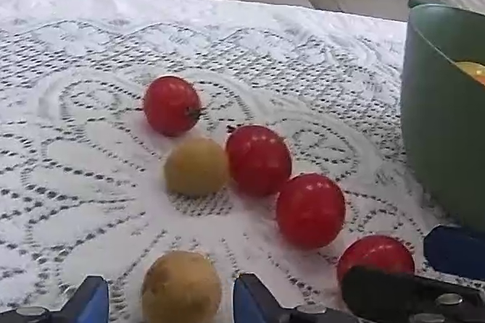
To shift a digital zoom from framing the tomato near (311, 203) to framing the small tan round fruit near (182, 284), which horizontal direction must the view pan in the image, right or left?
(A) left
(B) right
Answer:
A
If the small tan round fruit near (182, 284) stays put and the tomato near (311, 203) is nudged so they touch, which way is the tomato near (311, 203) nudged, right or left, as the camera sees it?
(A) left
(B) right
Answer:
A
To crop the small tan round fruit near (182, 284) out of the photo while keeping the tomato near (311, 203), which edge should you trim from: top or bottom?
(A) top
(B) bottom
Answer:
B
